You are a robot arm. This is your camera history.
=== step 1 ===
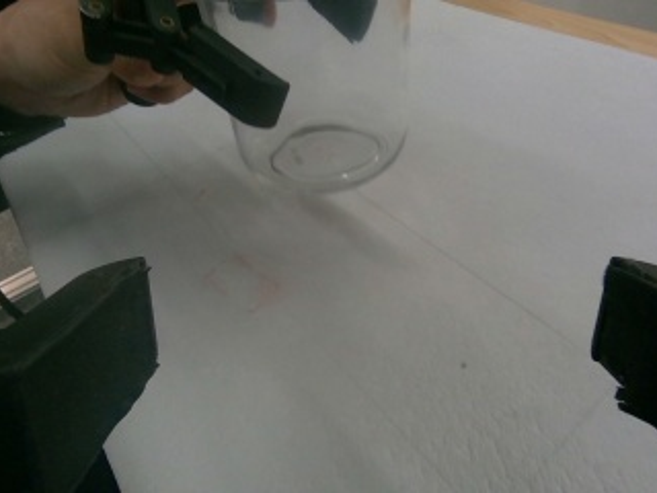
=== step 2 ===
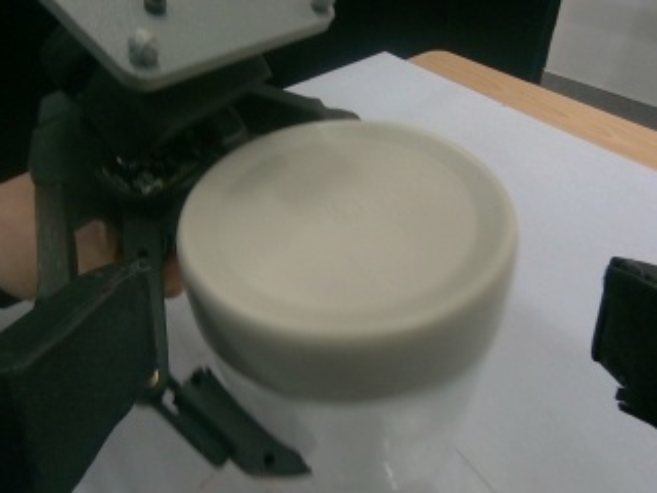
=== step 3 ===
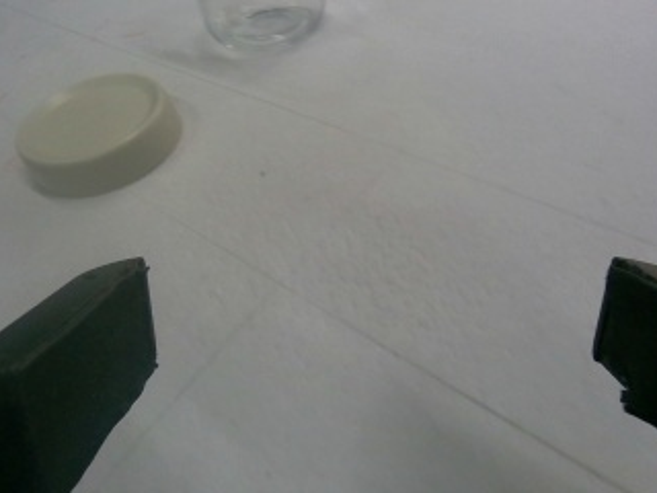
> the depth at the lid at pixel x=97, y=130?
9.2 inches
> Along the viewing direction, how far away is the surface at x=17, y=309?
7.6 inches
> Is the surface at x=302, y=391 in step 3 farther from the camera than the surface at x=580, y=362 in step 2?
No
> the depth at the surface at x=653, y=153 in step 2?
16.4 inches
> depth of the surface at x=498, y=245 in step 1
10.5 inches
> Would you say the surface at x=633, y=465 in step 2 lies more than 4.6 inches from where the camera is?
Yes
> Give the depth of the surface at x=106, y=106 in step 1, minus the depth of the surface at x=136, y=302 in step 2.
7.5 inches
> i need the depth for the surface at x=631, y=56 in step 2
65.7 inches
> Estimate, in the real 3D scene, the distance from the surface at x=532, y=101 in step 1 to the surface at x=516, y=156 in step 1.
3.1 inches
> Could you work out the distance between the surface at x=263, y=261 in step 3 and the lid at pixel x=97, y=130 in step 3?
4.8 inches
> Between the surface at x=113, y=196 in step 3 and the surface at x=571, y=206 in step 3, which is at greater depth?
The surface at x=113, y=196 in step 3
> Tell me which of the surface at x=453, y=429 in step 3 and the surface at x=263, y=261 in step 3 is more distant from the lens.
The surface at x=263, y=261 in step 3
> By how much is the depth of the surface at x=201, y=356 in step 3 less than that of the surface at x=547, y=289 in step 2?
5.0 inches
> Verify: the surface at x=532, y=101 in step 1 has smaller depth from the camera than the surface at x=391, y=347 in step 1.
No
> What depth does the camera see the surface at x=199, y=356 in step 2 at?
11.1 inches
